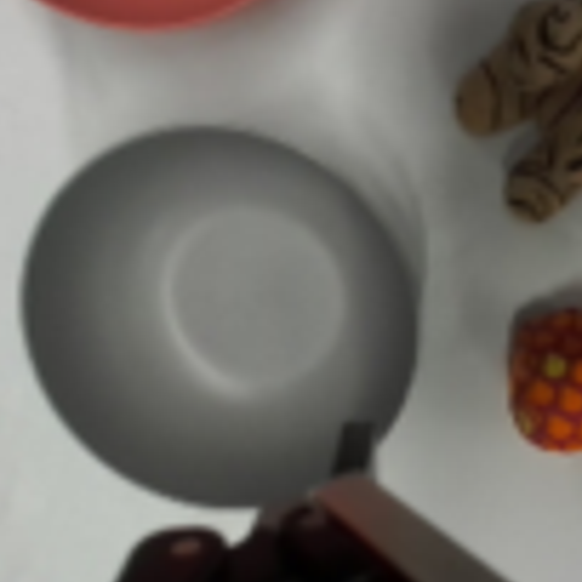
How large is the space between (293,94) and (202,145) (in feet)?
0.19

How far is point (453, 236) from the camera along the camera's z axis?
343 millimetres

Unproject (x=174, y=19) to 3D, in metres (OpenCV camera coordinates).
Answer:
(-0.045, -0.108, 0.299)

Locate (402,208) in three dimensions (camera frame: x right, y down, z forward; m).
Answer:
(0.056, -0.042, 0.346)

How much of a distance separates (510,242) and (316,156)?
106 millimetres

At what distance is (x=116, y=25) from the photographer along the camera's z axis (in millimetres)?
299

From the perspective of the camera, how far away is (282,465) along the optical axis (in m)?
0.35

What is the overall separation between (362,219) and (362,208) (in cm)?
1.5

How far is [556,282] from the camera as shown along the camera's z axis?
0.34 metres

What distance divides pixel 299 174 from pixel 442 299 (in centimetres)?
9.5

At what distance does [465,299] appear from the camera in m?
0.35

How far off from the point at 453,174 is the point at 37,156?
20.9cm

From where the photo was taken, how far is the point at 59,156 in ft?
1.25

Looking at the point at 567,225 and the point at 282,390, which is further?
the point at 282,390

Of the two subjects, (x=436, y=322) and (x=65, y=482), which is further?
(x=65, y=482)

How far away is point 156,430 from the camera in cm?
36.7

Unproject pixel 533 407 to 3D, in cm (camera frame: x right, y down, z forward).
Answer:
(11.1, 5.4, 30.1)

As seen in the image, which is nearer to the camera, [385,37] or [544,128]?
[544,128]

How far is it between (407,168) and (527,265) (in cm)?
7.7

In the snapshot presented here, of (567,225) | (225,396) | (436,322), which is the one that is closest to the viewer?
(567,225)

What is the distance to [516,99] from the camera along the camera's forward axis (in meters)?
0.31

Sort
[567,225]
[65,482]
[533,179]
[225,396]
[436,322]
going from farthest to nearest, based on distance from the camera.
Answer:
[65,482] → [225,396] → [436,322] → [567,225] → [533,179]

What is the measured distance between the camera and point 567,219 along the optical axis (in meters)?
0.33
